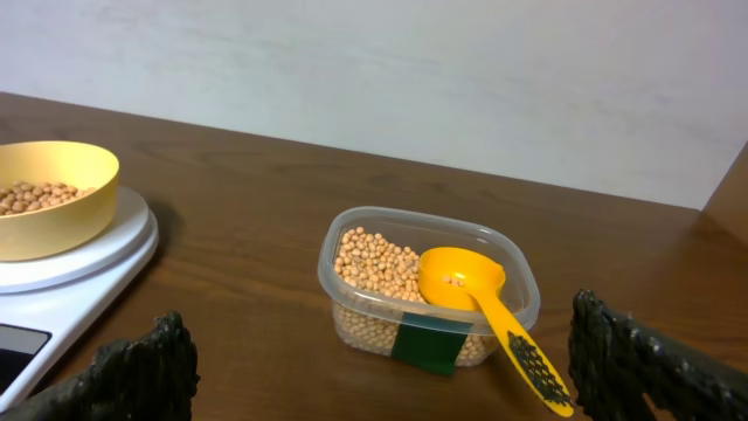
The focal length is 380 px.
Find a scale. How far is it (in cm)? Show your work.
Location: (59, 288)
Edges: (24, 262), (91, 323)
Span in the image = √((91 - 24)² + (323 - 262)²) = 91 px
True span ≈ 6.3 cm
Distance = focal length × true span / span in the image = 380 × 6.3 / 91 = 26.3 cm
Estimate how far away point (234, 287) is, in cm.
32.8
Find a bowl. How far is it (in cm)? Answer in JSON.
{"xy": [44, 232], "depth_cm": 25.2}
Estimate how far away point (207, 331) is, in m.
0.28
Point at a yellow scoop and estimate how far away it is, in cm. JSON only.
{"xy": [465, 290], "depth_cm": 26.1}
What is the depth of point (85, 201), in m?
0.27
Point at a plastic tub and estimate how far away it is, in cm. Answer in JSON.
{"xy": [369, 315], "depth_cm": 24.3}
